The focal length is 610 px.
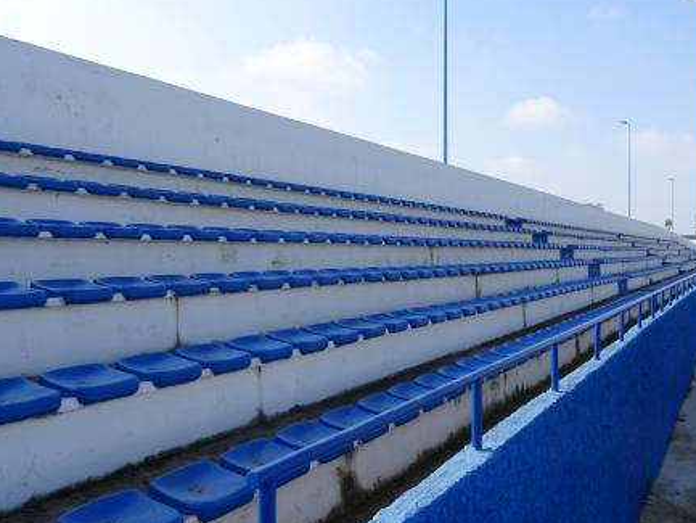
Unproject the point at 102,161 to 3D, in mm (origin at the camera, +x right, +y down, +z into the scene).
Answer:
(-2012, -813, 5032)

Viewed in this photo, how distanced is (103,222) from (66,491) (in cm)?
240

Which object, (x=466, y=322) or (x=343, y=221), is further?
(x=343, y=221)

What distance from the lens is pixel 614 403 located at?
3.91 meters

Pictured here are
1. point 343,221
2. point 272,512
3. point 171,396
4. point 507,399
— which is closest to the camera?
point 272,512

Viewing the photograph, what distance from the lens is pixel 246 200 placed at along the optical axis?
5995mm

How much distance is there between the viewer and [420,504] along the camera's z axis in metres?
1.52

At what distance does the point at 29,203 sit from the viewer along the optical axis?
3899mm

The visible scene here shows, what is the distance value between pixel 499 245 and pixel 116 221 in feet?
23.2

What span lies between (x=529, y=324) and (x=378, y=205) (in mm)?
2778

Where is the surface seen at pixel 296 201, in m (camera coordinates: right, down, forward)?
(-0.63, -0.72, 7.47)

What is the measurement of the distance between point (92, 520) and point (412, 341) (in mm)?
3318

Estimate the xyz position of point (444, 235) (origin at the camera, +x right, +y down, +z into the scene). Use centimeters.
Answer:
(151, -40, 962)

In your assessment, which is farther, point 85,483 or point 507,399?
point 507,399

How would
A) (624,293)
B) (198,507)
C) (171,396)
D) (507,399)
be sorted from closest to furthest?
(198,507) → (171,396) → (507,399) → (624,293)

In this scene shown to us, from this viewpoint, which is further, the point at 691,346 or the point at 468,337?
the point at 691,346

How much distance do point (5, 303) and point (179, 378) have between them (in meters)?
0.77

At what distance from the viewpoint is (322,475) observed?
2.92 m

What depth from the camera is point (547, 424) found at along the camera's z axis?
8.31 feet

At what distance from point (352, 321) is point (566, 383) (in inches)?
81.3

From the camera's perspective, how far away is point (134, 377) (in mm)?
2556

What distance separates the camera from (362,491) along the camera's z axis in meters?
3.21

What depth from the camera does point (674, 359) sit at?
744 centimetres
